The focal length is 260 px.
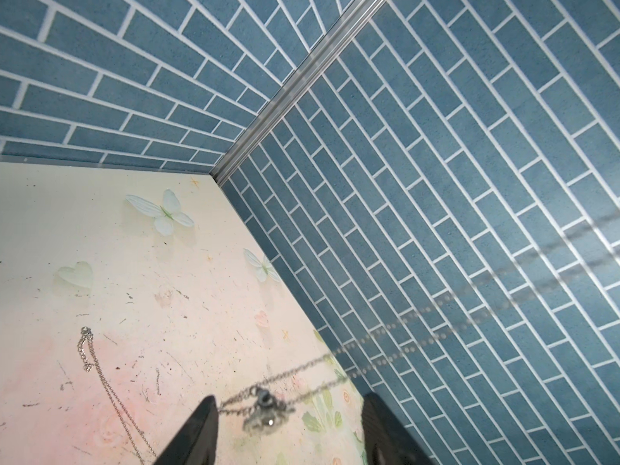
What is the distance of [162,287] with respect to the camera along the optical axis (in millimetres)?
348

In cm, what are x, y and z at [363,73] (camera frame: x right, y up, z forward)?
(10.8, 30.5, 56.8)

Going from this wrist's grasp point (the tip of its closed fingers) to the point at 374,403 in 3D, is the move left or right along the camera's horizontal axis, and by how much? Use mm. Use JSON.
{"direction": "right", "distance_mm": 29}

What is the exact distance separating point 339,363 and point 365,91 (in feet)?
1.896

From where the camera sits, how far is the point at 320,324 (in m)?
0.686

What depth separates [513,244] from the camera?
0.546 m

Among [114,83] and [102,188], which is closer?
[114,83]

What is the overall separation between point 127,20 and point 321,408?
0.604m

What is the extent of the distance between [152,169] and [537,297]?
79.7 cm

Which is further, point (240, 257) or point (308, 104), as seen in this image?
point (308, 104)

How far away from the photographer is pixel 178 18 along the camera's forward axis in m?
0.318

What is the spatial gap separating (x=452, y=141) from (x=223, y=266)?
1.646ft

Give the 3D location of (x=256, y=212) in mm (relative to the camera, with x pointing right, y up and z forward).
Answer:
(-144, 47, 684)

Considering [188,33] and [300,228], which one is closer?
[188,33]

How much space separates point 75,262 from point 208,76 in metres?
0.314

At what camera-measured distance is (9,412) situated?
6.99 inches

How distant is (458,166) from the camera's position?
551 millimetres

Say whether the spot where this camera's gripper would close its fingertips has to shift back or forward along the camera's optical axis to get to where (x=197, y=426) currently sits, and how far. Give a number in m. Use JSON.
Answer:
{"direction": "back", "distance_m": 0.022}

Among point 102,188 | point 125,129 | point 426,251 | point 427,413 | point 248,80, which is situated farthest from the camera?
point 427,413

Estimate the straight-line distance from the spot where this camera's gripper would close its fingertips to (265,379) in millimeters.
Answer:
363

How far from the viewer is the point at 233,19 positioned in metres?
0.367

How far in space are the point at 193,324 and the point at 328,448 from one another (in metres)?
0.312

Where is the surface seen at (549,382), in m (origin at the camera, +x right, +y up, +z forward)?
(0.495, -0.292, 0.562)

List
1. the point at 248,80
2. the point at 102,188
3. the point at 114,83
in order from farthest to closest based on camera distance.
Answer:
the point at 248,80
the point at 102,188
the point at 114,83

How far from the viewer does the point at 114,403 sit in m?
0.234

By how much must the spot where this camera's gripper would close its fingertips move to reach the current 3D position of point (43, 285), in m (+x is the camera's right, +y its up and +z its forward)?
(-0.262, 0.007, 0.148)

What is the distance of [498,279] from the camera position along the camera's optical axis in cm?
56.1
